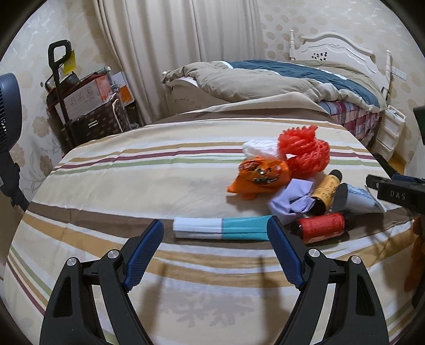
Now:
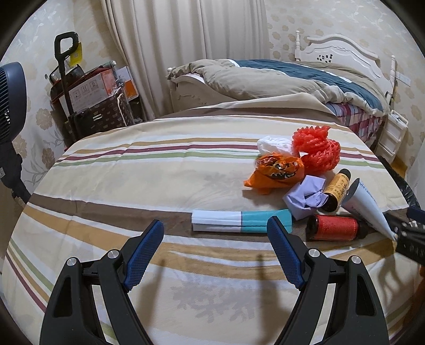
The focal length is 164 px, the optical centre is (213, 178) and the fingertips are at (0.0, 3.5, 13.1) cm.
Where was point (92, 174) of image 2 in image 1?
[86, 182]
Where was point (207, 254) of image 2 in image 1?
[189, 260]
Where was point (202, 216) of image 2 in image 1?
[184, 223]
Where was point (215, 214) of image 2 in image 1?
[196, 221]
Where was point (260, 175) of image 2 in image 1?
[242, 181]
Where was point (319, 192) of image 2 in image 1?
[306, 196]
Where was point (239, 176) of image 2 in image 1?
[224, 181]
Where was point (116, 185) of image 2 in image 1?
[107, 193]
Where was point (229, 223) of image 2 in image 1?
[209, 230]
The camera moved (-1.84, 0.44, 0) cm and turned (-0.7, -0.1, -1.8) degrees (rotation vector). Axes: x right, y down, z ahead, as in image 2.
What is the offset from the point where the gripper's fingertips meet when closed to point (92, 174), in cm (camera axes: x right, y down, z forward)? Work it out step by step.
In image 1: (86, 182)
Lens distortion: too large to triangulate
Depth ≈ 23.0 cm
Right of the camera ≈ -21.2 cm
Down from the camera ≈ -0.7 cm
From the fingertips = (right, down, depth) - fingertips = (-21.2, -0.7, 23.0) - (0.0, 3.5, 13.1) = (-21.2, -4.2, 9.9) cm
If I closed now, would that point be between the fingertips? no
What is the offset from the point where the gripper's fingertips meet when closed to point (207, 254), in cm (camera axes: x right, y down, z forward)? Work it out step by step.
In image 1: (189, 260)
Lens distortion: too large to triangulate
Depth ≈ 13.0 cm
Right of the camera ≈ -0.5 cm
Down from the camera ≈ 6.6 cm
From the fingertips = (right, down, depth) - fingertips = (-0.5, 6.6, 13.0) - (0.0, 3.5, 13.1) = (-0.5, 3.1, -0.1) cm
If I closed now, would that point be between the fingertips? no
